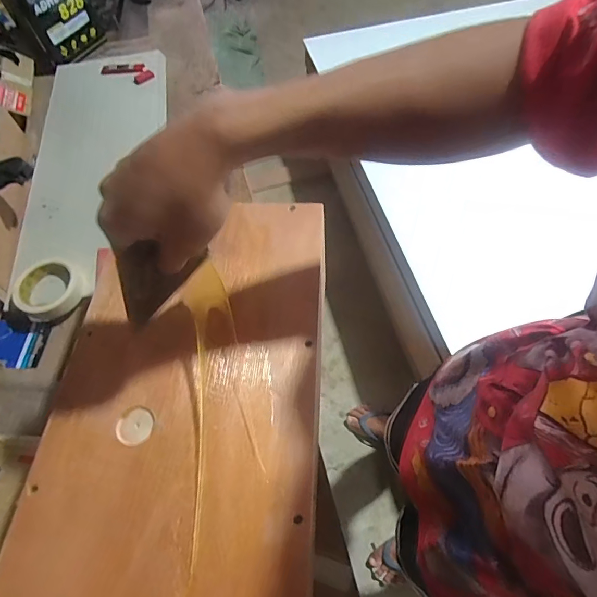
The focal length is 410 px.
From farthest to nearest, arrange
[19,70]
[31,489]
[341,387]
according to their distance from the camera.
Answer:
[341,387], [19,70], [31,489]

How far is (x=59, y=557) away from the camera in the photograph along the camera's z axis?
33.0 centimetres

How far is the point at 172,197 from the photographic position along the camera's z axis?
251mm

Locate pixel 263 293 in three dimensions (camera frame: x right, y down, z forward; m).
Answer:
(-0.040, -0.006, 0.459)

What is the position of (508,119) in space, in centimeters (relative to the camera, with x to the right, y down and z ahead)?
(13.2, -11.3, 25.6)

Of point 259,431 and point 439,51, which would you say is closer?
point 439,51

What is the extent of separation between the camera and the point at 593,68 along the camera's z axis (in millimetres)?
222

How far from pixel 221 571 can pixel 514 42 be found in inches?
16.73

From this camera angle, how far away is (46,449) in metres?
0.375

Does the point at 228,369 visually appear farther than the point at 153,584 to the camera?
Yes

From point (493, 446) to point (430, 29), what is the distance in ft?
7.061

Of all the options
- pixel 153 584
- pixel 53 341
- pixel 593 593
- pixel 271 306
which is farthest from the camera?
pixel 53 341

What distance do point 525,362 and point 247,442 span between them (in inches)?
10.88

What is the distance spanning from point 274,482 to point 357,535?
101.9 cm

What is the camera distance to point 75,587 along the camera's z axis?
1.039 feet

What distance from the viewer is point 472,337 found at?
117.3 cm

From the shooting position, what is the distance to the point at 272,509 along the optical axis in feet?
1.101

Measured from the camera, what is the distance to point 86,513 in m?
0.345

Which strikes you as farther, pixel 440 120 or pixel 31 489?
pixel 31 489

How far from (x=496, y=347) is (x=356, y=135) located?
0.313m

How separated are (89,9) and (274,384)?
3.963 feet

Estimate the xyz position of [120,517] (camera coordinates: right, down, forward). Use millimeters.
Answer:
(-149, 184, 341)

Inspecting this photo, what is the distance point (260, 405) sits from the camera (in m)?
0.377
